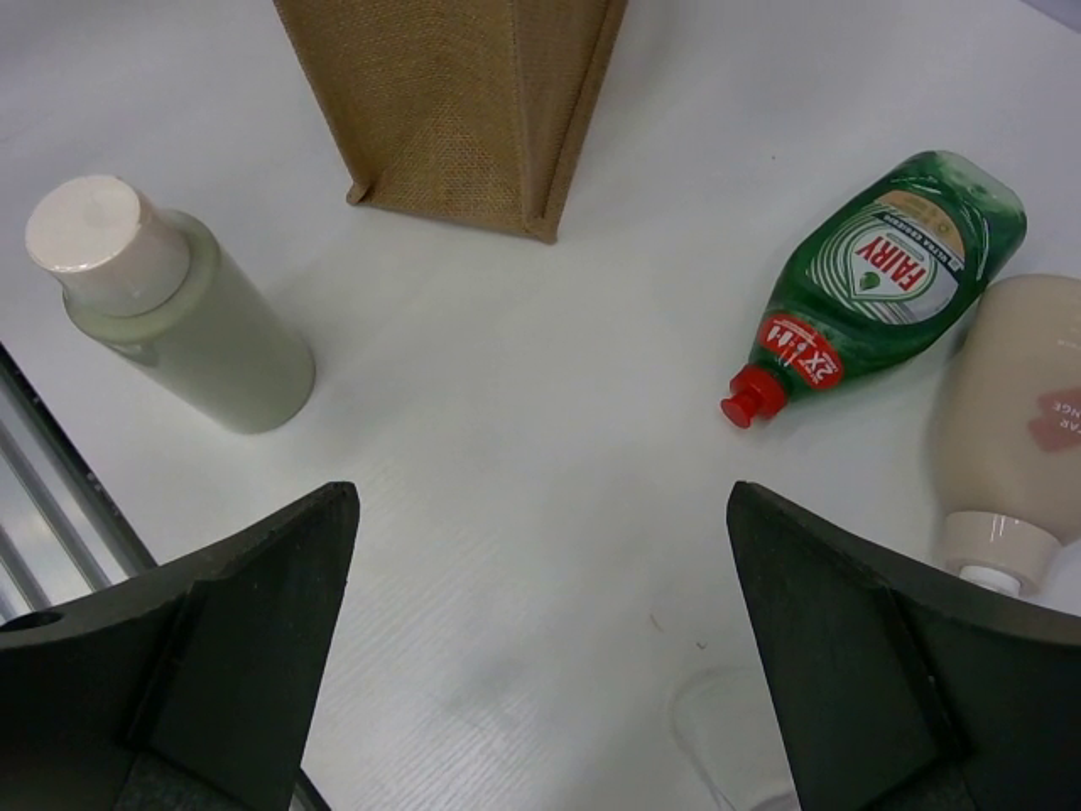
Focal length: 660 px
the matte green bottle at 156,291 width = 65 mm.
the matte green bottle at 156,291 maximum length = 158 mm.
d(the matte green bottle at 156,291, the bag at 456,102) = 187 mm.
